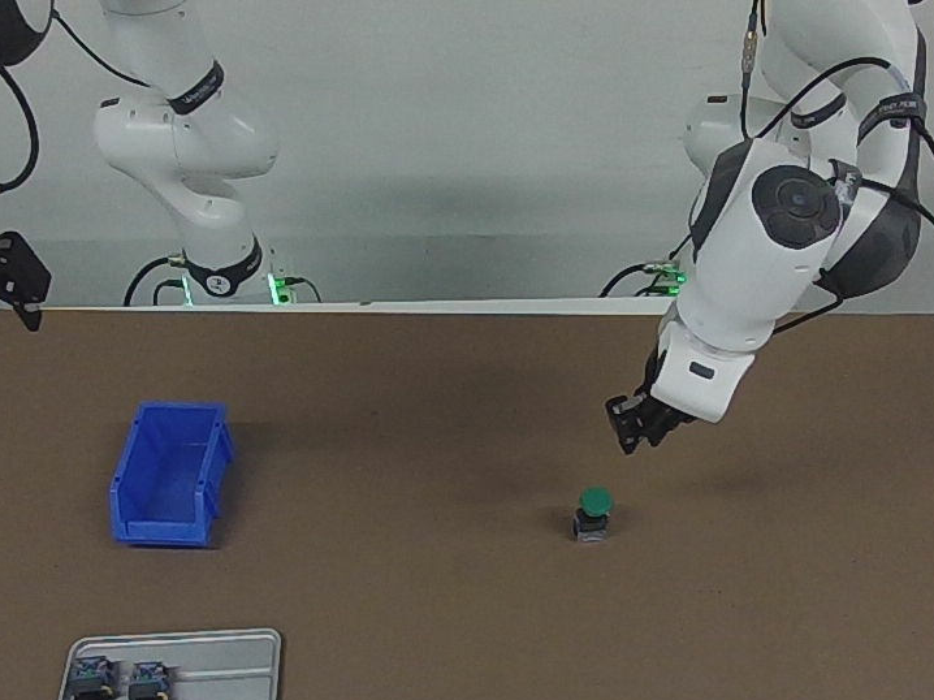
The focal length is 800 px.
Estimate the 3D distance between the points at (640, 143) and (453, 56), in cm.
44.5
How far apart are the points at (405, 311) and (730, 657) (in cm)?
69.1
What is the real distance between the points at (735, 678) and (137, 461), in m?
0.767
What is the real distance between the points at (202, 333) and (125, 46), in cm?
38.8
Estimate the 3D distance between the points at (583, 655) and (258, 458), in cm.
49.8
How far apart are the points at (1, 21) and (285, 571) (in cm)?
62.5
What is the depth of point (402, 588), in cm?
96.5
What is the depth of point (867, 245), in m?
0.655
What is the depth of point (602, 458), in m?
1.083
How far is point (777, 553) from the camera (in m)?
0.997
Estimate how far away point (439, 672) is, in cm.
90.5
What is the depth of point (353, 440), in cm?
109.5
